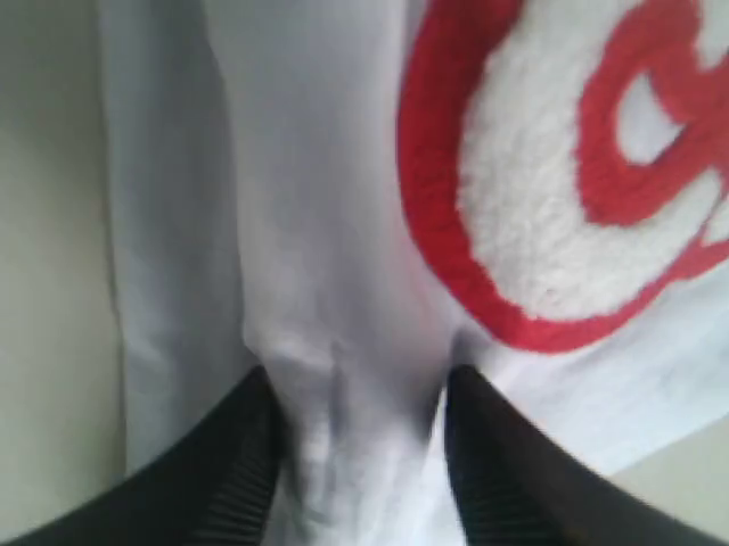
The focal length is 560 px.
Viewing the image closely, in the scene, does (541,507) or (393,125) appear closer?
(541,507)

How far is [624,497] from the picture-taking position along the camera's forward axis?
2.84 inches

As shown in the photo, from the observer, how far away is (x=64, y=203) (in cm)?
11.3

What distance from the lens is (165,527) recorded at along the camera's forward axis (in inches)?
2.48

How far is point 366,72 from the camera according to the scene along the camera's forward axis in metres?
0.094

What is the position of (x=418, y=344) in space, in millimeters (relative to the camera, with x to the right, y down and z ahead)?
(11, 20, 116)

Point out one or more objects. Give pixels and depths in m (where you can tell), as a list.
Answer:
- lettering [599, 171]
- shirt [319, 229]: 0.104 m

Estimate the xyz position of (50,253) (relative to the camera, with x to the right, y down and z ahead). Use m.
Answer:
(-0.064, 0.001, 0.116)

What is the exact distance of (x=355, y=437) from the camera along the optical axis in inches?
4.61

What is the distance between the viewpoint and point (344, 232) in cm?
10.4

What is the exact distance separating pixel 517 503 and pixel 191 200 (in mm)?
76

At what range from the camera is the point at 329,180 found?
0.330 feet

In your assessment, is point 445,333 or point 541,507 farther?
point 445,333

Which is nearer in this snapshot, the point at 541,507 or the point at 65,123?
the point at 541,507

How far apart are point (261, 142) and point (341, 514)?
3.19 inches

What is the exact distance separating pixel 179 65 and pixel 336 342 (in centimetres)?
5.8

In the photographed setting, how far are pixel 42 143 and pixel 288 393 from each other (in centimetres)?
6.7

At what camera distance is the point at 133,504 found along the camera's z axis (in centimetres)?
6.8
